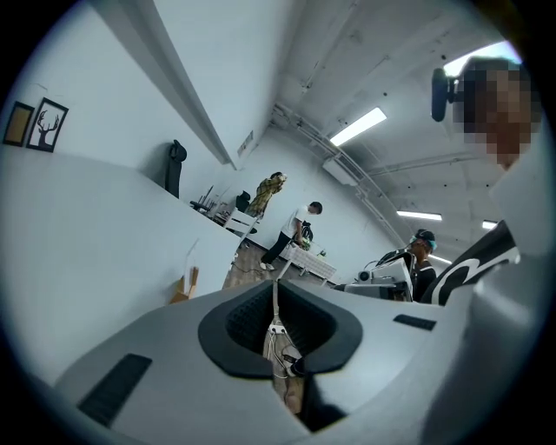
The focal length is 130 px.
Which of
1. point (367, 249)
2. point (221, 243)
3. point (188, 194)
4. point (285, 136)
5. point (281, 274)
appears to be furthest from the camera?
point (367, 249)

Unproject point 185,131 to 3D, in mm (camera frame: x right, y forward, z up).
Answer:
(-832, 925, 817)

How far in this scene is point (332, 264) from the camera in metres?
3.728

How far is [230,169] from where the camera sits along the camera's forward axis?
8.660 ft

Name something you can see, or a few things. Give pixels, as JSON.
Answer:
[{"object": "holder", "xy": [183, 288]}]

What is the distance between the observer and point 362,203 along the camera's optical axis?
11.863 ft

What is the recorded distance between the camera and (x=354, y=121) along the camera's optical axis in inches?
55.17

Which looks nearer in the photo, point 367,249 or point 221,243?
point 221,243

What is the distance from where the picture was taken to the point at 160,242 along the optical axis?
351mm

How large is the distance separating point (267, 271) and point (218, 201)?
195.1cm

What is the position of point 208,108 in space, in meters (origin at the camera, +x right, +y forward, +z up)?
(-0.563, 0.827, 0.943)

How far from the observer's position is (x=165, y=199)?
0.652 meters

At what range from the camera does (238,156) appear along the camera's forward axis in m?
2.309

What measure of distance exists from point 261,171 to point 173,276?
3043mm

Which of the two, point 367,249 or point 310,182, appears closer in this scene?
point 310,182

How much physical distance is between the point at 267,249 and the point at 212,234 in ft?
8.962

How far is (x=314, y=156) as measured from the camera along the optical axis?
10.280 ft

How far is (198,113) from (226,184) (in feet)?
7.023
